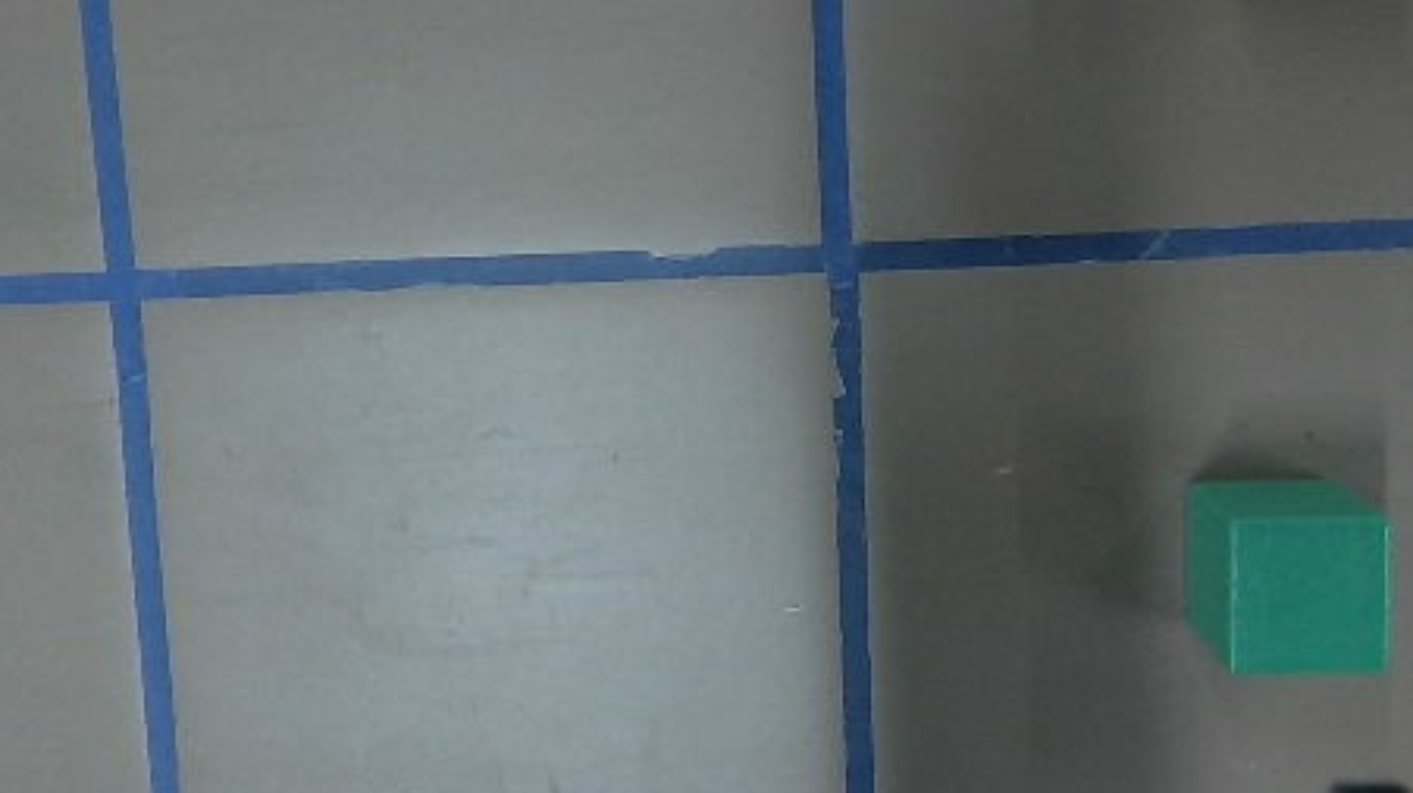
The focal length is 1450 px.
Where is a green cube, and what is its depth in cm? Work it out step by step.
Location: (1289, 556)
Opposite edges: (1185, 576), (1392, 576)
Size in the image = 1392 - 1185 = 207 px
Actual size ~ 6.4 cm
Distance from the camera = focal length * actual size / size in the image = 1450 * 6.4 / 207 = 44.8 cm
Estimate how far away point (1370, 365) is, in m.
0.482
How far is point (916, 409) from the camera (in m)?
0.486
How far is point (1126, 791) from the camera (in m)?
0.500
